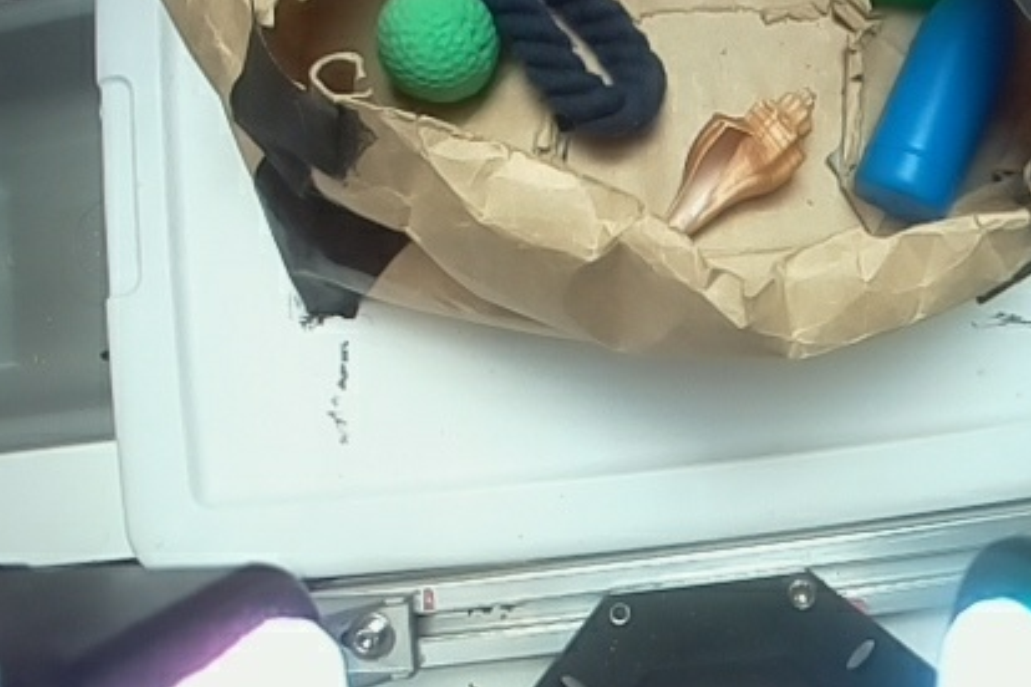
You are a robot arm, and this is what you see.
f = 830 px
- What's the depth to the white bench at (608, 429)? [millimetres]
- Close to 290 millimetres.
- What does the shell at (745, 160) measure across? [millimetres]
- I'd put it at 33 millimetres.
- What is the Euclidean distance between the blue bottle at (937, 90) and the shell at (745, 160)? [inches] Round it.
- Around 3 inches.
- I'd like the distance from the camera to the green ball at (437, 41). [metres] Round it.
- 0.27 metres or so.
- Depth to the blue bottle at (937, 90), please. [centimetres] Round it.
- Looks like 27 centimetres.
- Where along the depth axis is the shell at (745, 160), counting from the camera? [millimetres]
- Around 287 millimetres.
